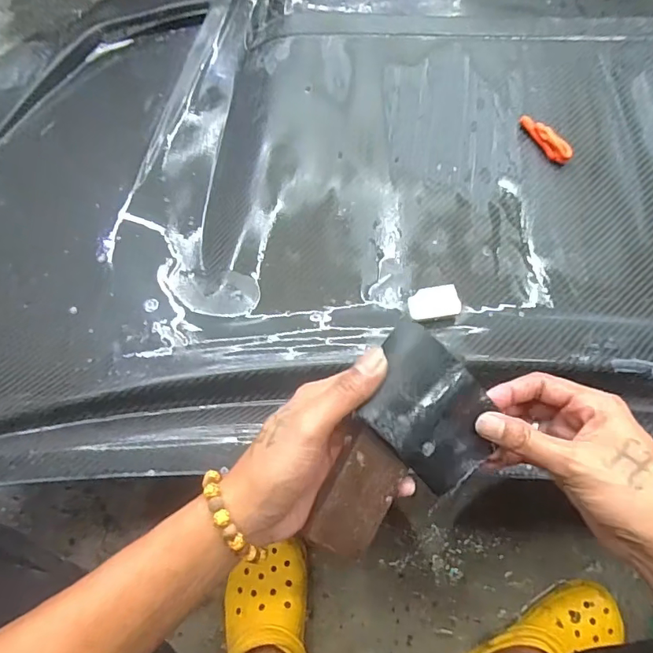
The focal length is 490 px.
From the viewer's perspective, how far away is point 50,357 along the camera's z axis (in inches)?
18.49

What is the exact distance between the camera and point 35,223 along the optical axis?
1.790 ft

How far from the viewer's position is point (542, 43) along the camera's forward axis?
554 mm

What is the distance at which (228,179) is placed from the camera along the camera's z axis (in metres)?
0.536

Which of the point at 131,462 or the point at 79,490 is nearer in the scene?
the point at 131,462

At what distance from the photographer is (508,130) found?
0.526 metres

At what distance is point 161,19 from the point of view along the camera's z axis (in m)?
0.699

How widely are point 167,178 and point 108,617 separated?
44.2 centimetres

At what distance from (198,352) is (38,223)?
0.255 m

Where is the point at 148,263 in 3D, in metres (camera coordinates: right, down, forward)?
(-0.187, -0.067, 0.515)

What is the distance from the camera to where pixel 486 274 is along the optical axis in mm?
489

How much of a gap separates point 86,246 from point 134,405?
191mm

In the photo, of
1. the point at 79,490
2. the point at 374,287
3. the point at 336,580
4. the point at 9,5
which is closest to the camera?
the point at 374,287

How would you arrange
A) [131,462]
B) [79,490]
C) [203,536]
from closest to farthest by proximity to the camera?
[203,536] → [131,462] → [79,490]

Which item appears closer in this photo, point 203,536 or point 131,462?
point 203,536

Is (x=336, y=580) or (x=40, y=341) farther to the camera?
(x=336, y=580)

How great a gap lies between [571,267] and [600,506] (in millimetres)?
278

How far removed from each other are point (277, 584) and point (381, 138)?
0.554 metres

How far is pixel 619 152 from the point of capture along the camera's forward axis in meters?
0.518

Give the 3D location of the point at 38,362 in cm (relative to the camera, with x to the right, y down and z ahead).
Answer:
(-27.6, 3.4, 46.8)

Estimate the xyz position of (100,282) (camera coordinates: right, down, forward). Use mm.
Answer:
(-238, -47, 514)

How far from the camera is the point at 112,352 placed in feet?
1.558

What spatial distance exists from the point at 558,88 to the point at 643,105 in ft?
0.307
